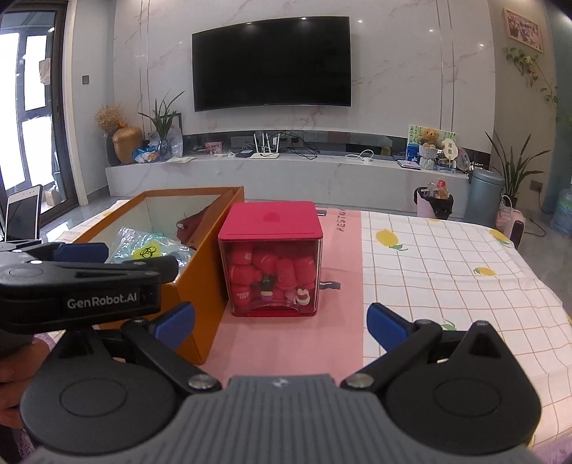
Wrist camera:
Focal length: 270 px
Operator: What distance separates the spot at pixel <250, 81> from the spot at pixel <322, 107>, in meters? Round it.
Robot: 0.6m
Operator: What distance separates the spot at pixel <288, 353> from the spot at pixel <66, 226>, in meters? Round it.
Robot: 2.3m
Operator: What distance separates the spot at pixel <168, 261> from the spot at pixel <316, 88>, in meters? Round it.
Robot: 1.8m
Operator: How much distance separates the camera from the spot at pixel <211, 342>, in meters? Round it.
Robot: 0.3m
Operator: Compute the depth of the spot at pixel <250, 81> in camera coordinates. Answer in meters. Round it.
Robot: 1.7m
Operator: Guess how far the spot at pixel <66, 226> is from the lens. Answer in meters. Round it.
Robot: 1.7m
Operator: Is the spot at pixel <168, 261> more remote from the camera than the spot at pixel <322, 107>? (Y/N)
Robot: N
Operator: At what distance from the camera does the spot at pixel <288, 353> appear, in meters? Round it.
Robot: 0.3m
